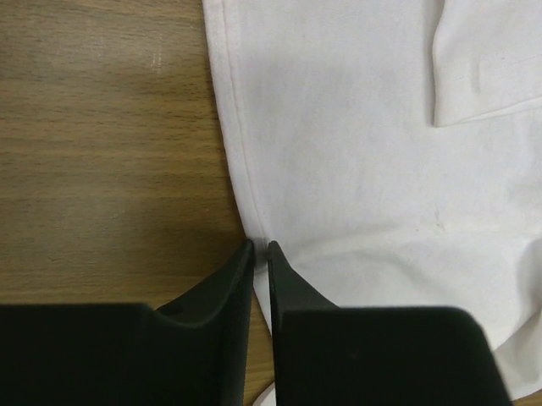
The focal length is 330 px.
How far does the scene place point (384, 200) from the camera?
0.16 meters

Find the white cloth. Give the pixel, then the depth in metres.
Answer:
[356,152], 0.150 metres

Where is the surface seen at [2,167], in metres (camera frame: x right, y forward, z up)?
(-0.099, 0.120, 0.014)

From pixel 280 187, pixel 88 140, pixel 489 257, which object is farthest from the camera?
pixel 489 257

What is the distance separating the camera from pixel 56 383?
0.097ft

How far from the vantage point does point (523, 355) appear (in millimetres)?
198

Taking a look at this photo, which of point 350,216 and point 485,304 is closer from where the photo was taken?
point 350,216

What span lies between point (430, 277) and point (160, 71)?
162mm

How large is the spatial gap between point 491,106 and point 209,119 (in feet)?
0.43

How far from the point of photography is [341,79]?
139mm

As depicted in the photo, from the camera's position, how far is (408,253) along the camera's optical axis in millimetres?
168

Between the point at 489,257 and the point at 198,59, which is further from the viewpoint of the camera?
the point at 489,257

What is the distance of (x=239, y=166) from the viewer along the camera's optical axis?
0.14 metres

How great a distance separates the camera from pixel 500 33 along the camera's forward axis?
145 millimetres

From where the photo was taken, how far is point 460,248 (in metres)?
0.17

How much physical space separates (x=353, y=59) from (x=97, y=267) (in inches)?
5.46

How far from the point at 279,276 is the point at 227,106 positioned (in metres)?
0.07

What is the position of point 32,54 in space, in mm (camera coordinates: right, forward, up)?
(-82, 112, 52)
